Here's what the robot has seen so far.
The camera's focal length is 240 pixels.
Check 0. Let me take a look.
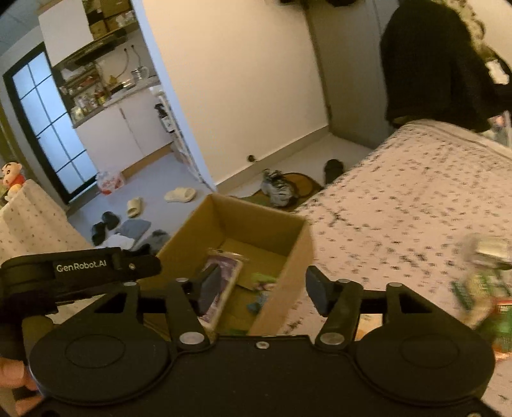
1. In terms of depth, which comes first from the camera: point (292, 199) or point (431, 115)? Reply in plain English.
Between point (292, 199) and point (431, 115), the lens is nearest to point (431, 115).
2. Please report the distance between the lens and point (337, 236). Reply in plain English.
The camera depth at point (337, 236) is 34.7 centimeters.
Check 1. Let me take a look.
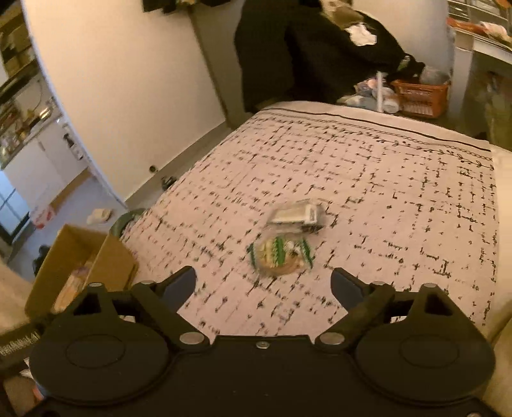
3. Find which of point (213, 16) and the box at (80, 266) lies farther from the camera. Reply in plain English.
Of the two, point (213, 16) and the box at (80, 266), the farther is point (213, 16).
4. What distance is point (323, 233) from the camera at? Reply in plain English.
The camera sees point (323, 233) at a depth of 31.0 centimeters.
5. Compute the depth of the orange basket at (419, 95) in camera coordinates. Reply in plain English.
The distance between the lens and the orange basket at (419, 95) is 41.0 centimeters.
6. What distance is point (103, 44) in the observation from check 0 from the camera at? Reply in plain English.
The distance between the lens and point (103, 44) in the observation from check 0 is 148.4 centimeters.
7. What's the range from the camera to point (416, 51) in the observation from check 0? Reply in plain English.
The camera depth at point (416, 51) in the observation from check 0 is 41.5 centimeters.
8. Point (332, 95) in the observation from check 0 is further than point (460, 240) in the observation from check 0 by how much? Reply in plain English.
The camera's distance to point (332, 95) in the observation from check 0 is greater than its distance to point (460, 240) in the observation from check 0 by 112.5 centimeters.
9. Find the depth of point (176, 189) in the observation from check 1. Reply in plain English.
Point (176, 189) in the observation from check 1 lies at roughly 46.8 centimeters from the camera.
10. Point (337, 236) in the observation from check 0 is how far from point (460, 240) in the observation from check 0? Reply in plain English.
The Euclidean distance from point (460, 240) in the observation from check 0 to point (337, 236) in the observation from check 0 measures 19.7 centimeters.
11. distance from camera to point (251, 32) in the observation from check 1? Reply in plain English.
The depth of point (251, 32) in the observation from check 1 is 51.0 centimeters.
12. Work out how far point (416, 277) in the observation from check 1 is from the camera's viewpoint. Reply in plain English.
From the lens, point (416, 277) in the observation from check 1 is about 21.7 centimeters away.
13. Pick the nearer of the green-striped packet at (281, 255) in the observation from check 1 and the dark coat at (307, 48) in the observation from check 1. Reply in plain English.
When the green-striped packet at (281, 255) in the observation from check 1 and the dark coat at (307, 48) in the observation from check 1 are compared by distance to the camera, the closer is the green-striped packet.
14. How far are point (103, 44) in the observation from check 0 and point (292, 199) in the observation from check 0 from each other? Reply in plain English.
The estimated distance from point (292, 199) in the observation from check 0 to point (103, 44) in the observation from check 0 is 231.5 centimeters.
